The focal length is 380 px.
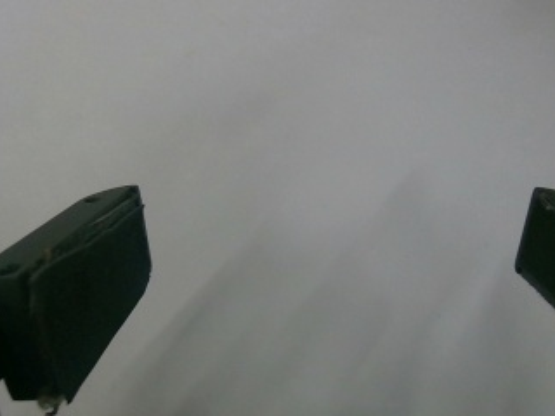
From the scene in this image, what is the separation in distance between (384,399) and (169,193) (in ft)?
0.344

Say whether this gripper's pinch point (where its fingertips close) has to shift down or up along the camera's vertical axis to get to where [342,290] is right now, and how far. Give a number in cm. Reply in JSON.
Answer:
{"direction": "down", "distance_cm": 2.7}

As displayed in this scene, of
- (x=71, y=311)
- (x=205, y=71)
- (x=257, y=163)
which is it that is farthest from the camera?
(x=205, y=71)

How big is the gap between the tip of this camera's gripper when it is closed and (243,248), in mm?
43

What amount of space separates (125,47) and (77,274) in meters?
0.145

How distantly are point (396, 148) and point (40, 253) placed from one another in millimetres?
126

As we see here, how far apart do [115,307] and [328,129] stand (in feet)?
0.353

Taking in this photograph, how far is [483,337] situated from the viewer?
122mm

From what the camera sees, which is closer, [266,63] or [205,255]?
[205,255]

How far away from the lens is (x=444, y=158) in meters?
0.147

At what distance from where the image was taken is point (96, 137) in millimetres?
159

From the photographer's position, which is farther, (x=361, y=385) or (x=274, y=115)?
(x=274, y=115)

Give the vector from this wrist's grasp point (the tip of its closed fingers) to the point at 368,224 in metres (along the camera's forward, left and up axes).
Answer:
(0.028, -0.015, -0.004)

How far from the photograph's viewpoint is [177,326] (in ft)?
0.419

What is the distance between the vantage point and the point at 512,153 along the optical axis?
14.7 centimetres

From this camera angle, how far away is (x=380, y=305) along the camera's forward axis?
5.01 inches

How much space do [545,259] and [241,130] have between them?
0.385ft

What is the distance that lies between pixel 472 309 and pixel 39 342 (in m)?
0.124

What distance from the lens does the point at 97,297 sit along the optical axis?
0.073m

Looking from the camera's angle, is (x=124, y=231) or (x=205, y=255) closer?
(x=124, y=231)

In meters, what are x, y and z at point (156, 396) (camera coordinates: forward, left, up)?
(0.120, 0.037, -0.058)

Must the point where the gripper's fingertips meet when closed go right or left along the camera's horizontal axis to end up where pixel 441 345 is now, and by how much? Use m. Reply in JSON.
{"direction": "right", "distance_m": 0.036}

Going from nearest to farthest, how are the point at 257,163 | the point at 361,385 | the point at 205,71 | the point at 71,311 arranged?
the point at 71,311
the point at 361,385
the point at 257,163
the point at 205,71

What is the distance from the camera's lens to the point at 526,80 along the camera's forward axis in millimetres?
160

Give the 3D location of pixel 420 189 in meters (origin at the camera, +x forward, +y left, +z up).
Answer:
(0.143, -0.056, 0.007)

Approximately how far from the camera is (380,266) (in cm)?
13.3

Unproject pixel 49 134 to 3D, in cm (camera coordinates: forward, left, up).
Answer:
(16.1, 9.3, 3.0)
